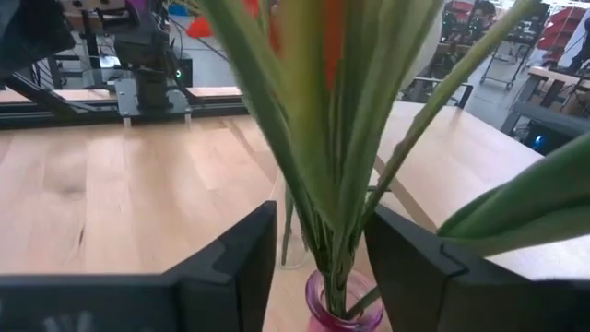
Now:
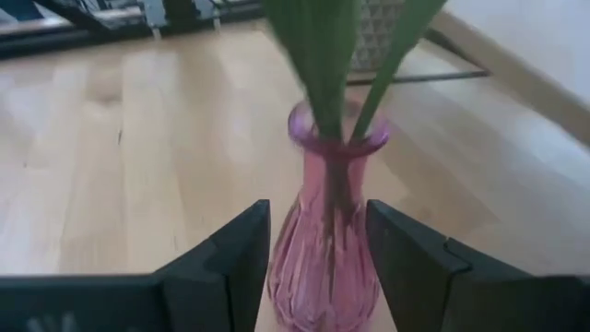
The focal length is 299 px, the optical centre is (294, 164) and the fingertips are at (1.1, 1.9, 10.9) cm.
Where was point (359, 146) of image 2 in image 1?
[357, 318]
